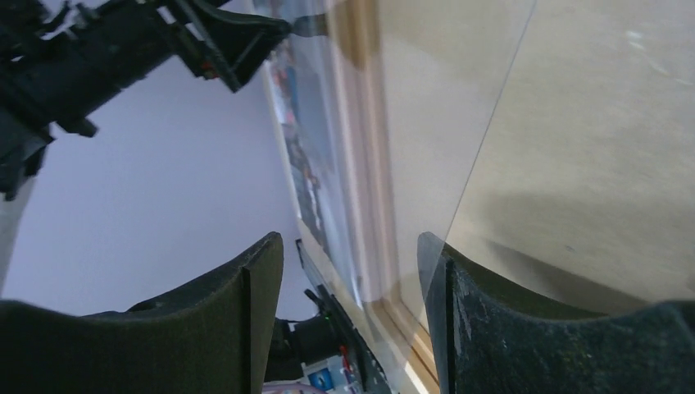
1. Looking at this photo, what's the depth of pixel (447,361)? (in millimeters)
About 103 millimeters.
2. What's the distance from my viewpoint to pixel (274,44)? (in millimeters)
It's 333 millimeters away.
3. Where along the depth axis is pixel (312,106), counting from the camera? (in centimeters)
About 37.1 centimeters from the camera.
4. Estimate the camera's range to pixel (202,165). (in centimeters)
68.5 centimeters from the camera.
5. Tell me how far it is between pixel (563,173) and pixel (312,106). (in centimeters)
Approximately 30.0 centimeters.
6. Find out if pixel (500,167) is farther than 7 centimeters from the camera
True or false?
true
